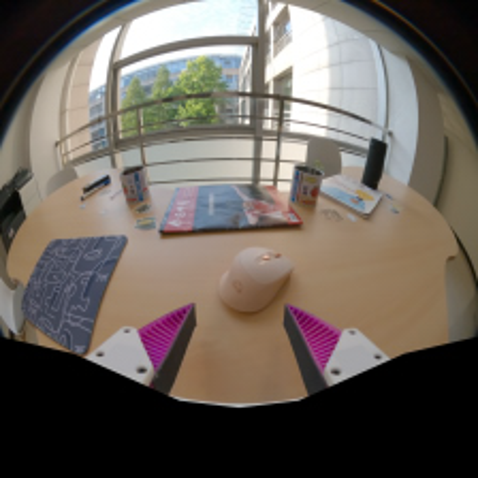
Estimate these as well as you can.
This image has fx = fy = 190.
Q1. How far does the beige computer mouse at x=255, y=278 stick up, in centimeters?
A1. 4.0

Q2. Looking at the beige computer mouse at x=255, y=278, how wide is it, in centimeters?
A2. 6.3

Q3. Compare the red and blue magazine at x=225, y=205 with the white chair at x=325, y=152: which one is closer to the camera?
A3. red and blue magazine

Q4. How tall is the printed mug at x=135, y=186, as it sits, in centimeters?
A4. 8.2

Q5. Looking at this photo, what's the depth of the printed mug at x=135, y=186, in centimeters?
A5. 40.8

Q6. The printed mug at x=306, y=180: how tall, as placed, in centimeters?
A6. 8.2

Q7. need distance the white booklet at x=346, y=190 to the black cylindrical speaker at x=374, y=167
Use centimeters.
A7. 23.3

